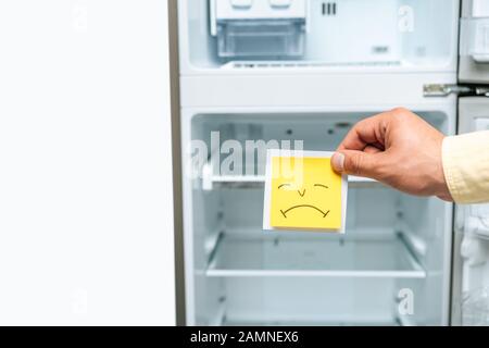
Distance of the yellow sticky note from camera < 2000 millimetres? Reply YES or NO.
YES
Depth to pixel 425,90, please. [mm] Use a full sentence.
In this image, the depth of pixel 425,90 is roughly 1177 millimetres.
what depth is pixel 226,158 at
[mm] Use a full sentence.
In this image, the depth of pixel 226,158 is roughly 1300 millimetres.
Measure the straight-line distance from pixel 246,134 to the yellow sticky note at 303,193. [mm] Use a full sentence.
In the real scene, pixel 246,134 and the yellow sticky note at 303,193 are separated by 449 millimetres, point to point.
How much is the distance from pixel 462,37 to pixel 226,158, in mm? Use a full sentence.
The segment joining pixel 462,37 and pixel 226,158 has a length of 350 millimetres.
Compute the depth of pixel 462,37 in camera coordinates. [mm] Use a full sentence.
Measured from the camera, pixel 462,37 is 1158 millimetres away.
